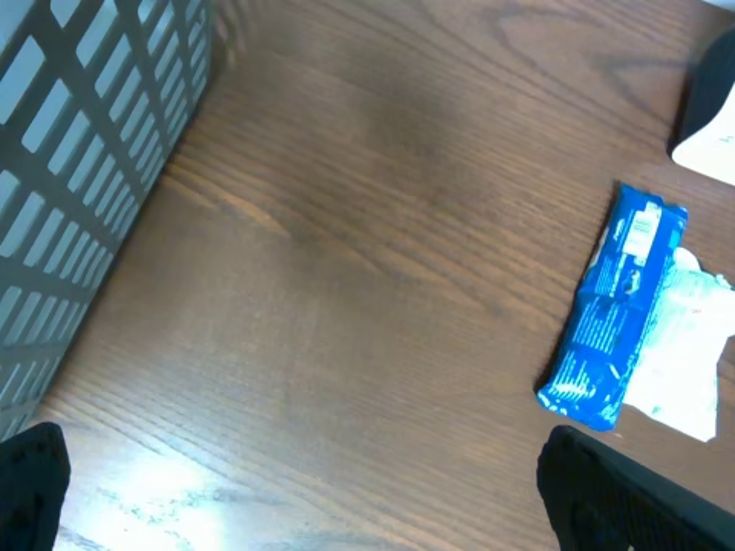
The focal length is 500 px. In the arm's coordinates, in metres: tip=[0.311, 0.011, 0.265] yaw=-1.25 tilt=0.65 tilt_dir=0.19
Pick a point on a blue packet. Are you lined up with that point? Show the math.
Blue packet: pixel (584, 391)
Spot straight below the gripper: (260, 393)
Offset right in the picture: about 0.236 m
Offset up in the picture: about 0.003 m
Picture right, in the arm's axes = (cos(yaw), sin(yaw)) = (cos(-1.25), sin(-1.25)) = (0.315, -0.949)
Picture up, in the arm's axes = (-sin(yaw), cos(yaw)) = (0.949, 0.315)
Move = offset right * picture right + offset up * picture up = 0.236 * (0.315, -0.949) + 0.003 * (0.949, 0.315) = (0.077, -0.223) m
New position = tip + move = (0.311, 0.011) + (0.077, -0.223) = (0.388, -0.212) m
Distance to move = sqrt(0.077^2 + (-0.223)^2) = 0.236 m
Lined up (within 0.02 m)? 0.236 >= 0.02, so no
